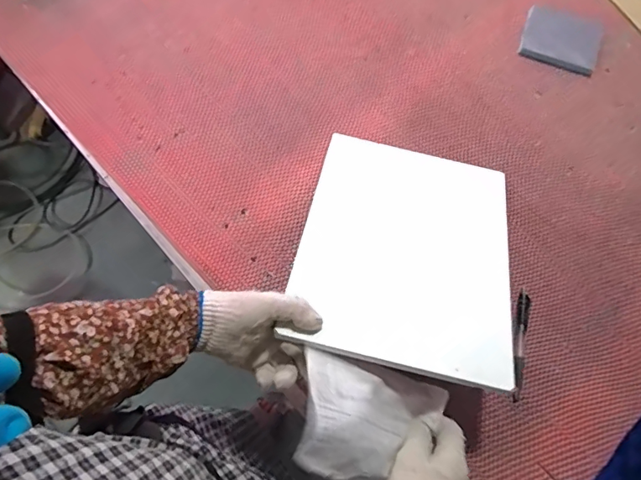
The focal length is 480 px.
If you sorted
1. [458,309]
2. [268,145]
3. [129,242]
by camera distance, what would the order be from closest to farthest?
[458,309]
[268,145]
[129,242]

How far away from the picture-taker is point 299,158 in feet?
2.28

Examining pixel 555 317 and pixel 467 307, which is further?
pixel 555 317

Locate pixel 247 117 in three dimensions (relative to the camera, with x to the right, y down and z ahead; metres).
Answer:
(-0.109, -0.183, 0.714)

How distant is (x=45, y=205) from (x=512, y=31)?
49.95 inches

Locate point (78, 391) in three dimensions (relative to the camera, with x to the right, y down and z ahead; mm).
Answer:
(-203, 127, 402)

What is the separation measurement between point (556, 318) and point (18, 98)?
163.6 centimetres

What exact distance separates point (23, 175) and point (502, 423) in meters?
1.39

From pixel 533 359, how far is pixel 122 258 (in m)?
1.09

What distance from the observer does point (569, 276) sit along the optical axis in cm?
64.0

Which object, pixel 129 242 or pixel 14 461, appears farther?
pixel 129 242

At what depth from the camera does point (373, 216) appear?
62.3 centimetres

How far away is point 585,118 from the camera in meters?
0.72

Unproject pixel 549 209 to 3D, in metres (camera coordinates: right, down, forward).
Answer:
(0.324, -0.043, 0.675)

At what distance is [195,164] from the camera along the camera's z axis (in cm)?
68.9

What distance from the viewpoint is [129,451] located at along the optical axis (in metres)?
0.34

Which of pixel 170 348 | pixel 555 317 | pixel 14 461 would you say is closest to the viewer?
pixel 14 461

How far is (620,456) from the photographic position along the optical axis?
1025 millimetres

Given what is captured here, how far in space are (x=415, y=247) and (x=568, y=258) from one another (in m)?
0.22

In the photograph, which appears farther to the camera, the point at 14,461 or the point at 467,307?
the point at 467,307

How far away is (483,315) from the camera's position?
0.56m

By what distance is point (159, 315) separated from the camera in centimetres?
45.6

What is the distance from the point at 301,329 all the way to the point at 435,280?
19.2 centimetres
